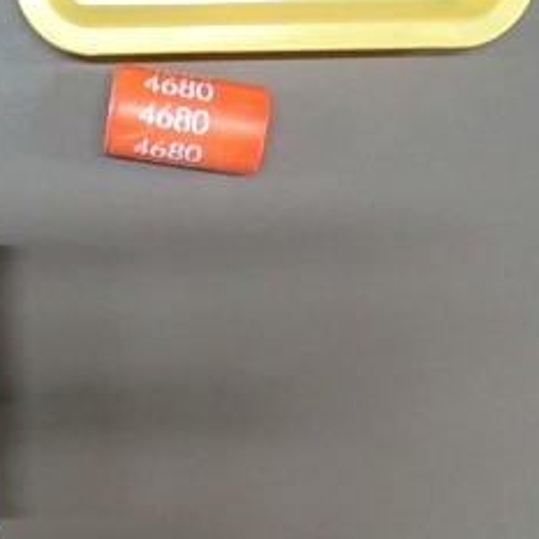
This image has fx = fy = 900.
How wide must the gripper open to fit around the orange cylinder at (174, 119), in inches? roughly 1.8 in
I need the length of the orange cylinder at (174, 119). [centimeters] roughly 8.1 cm
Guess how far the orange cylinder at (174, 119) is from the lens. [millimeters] roughly 458 mm
